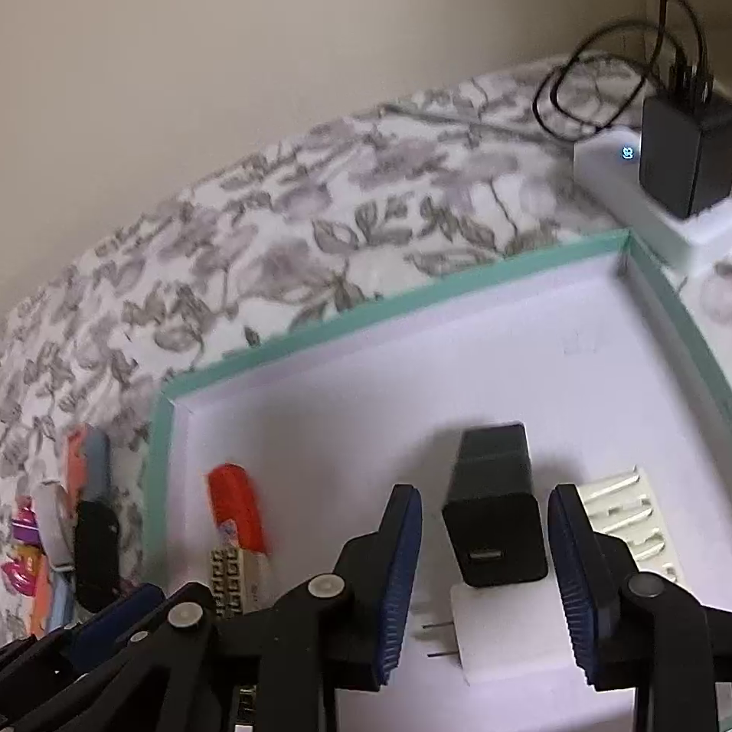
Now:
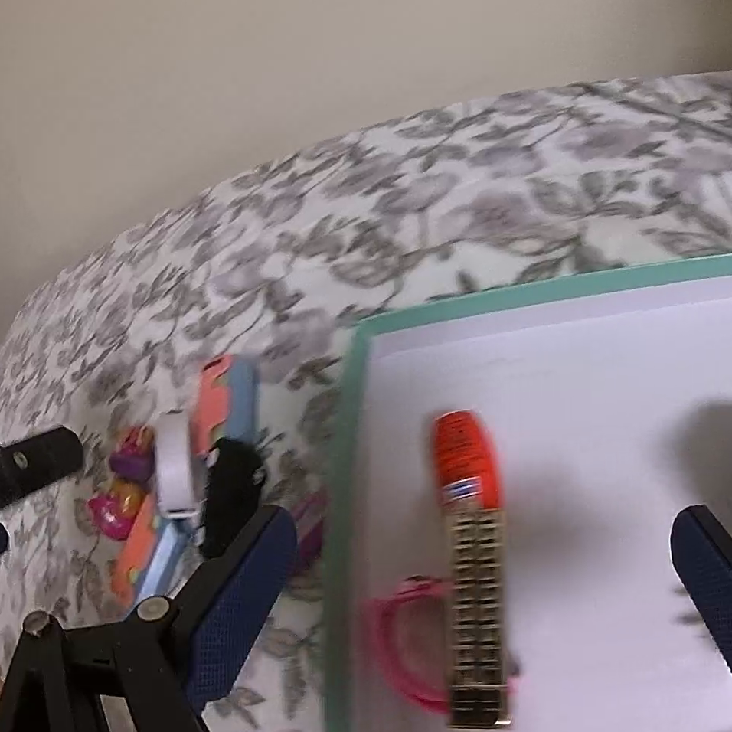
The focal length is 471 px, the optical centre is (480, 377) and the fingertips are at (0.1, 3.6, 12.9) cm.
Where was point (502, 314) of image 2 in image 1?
[267, 367]
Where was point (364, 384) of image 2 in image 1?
[168, 446]
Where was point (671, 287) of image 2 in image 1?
[424, 312]
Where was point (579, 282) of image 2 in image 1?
[331, 324]
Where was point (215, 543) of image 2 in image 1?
[84, 589]
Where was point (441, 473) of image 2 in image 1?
[212, 522]
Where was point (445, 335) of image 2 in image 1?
[223, 394]
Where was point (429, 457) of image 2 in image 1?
[216, 505]
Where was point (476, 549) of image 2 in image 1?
[224, 586]
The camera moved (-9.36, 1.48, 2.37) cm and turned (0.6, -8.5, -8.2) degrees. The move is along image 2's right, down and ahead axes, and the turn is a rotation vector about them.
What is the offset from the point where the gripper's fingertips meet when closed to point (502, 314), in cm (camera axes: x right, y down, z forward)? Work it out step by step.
Same point in image 1: (267, 367)
Lens distortion: too large to triangulate
Estimated depth ≈ 24.0 cm
Right of the camera = (x − centre x) × depth ÷ focal length = (502 − 480) × 24.0 ÷ 471 = 1.1 cm
Down from the camera = (y − centre y) × depth ÷ focal length = (314 − 377) × 24.0 ÷ 471 = -3.2 cm
Offset = (right, down, depth) − fingertips = (1.1, -3.2, 24.0) − (0.1, 3.6, 12.9) = (1.0, -6.8, 11.1) cm
Between the fingers? no
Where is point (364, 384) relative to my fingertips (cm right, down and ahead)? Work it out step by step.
Same point in image 1: (168, 446)
Lens distortion: too large to triangulate
Estimated depth ≈ 23.4 cm
Right of the camera = (x − centre x) × depth ÷ focal length = (364 − 480) × 23.4 ÷ 471 = -5.8 cm
Down from the camera = (y − centre y) × depth ÷ focal length = (384 − 377) × 23.4 ÷ 471 = 0.3 cm
Offset = (right, down, depth) − fingertips = (-5.8, 0.3, 23.4) − (0.1, 3.6, 12.9) = (-5.9, -3.3, 10.5) cm
Between the fingers? no
